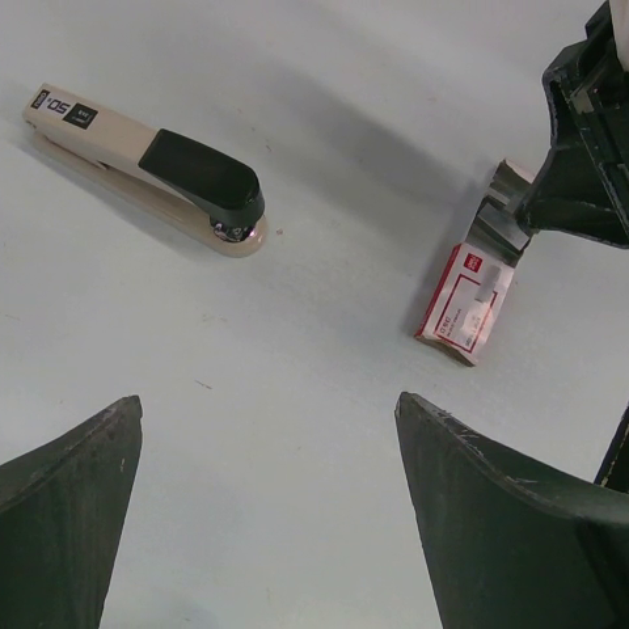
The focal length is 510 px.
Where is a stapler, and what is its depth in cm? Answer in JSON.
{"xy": [193, 186], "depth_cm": 27.4}
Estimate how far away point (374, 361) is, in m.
0.308
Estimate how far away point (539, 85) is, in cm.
35.6
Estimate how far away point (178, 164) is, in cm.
27.7
